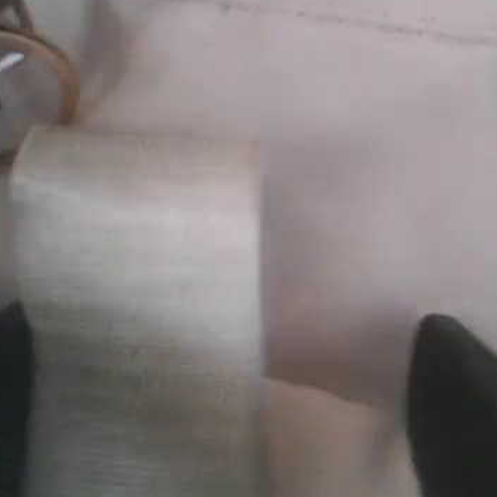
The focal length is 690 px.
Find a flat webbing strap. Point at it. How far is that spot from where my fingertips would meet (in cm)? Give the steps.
Where the fingertips would meet: pixel (232, 363), depth ≈ 12.0 cm
Flat webbing strap: pixel (141, 294), depth ≈ 10.7 cm
Forward = object depth - fingertip depth = 10.7 - 12.0 = -1.3 cm
Right of the fingertips ≈ -1.4 cm
Down from the fingertips ≈ -1.4 cm
Distance = sqrt(forward^2 + right^2 + down^2) = sqrt((-1.3)^2 + (-1.4)^2 + (-1.4)^2) = 2.4 cm
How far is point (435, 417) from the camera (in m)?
0.107
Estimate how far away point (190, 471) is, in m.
0.107
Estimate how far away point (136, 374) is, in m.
0.108
